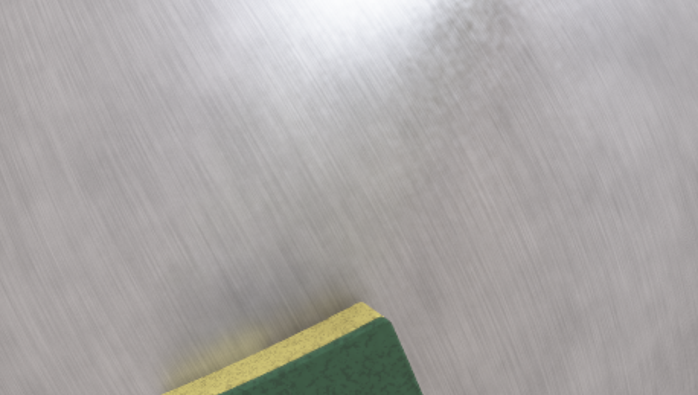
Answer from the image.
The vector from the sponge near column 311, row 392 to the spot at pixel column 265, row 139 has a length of 0.103 m.
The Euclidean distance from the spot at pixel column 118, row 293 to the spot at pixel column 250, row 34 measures 0.129 m.
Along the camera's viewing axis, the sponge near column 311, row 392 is 0.136 m out.
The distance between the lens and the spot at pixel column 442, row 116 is 0.196 m.
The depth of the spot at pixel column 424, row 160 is 0.192 m.
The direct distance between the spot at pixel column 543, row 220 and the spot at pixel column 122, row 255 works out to 0.196 m.
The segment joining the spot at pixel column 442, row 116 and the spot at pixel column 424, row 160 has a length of 0.023 m.
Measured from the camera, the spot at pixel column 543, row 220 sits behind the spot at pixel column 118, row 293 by 0.041 m.
